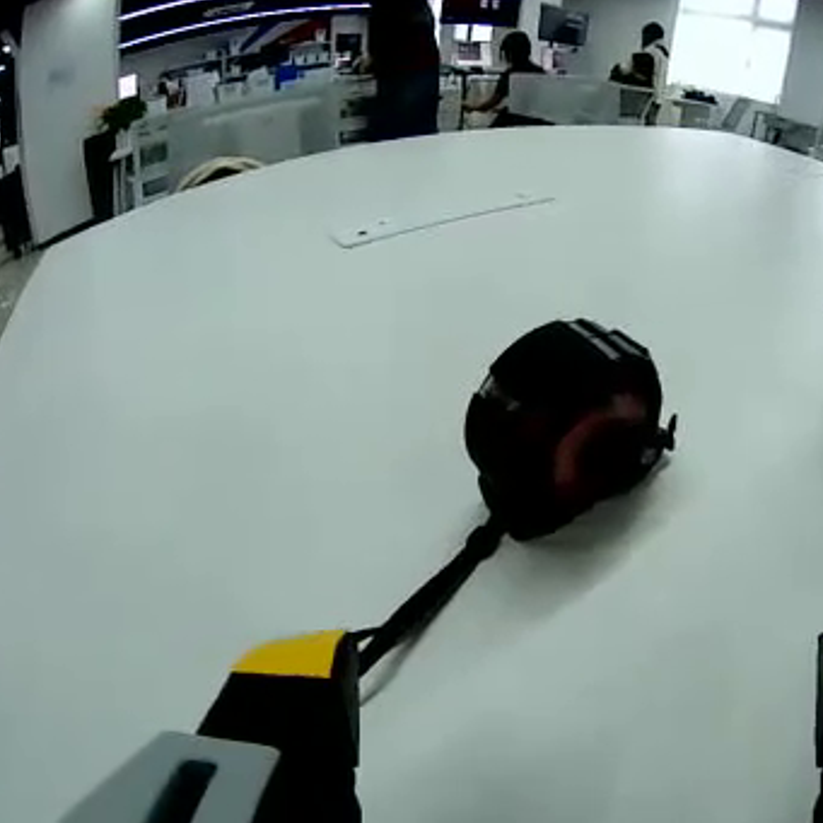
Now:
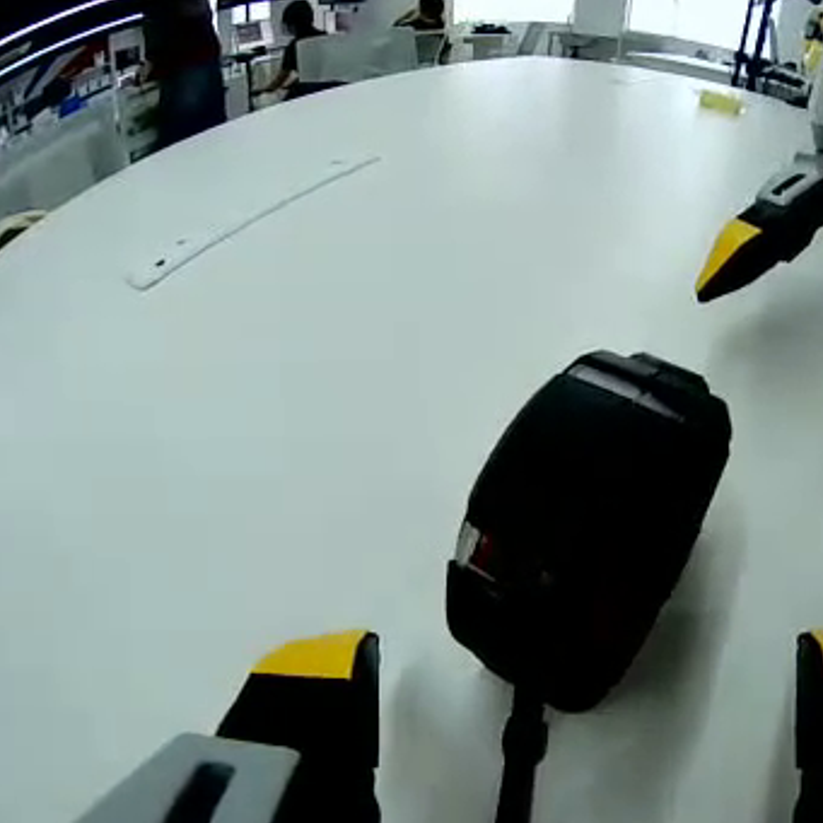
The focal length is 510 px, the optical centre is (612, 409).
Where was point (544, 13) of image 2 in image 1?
[752, 90]
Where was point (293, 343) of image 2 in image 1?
[457, 307]
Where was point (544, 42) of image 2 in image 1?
[748, 119]
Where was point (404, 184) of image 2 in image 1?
[573, 223]
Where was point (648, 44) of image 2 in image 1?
out of view
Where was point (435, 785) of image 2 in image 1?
[432, 548]
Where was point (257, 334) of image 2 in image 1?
[433, 295]
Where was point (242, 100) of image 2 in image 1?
[454, 112]
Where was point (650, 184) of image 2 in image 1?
[772, 263]
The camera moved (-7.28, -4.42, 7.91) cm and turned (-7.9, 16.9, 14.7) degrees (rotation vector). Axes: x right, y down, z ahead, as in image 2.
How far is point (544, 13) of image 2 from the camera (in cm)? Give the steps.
In image 1: (752, 90)
Lens distortion: too large to triangulate
Depth by eye: about 433.9 cm
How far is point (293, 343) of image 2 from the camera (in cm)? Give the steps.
In image 1: (457, 307)
Lens distortion: too large to triangulate
Depth by eye: about 22.7 cm
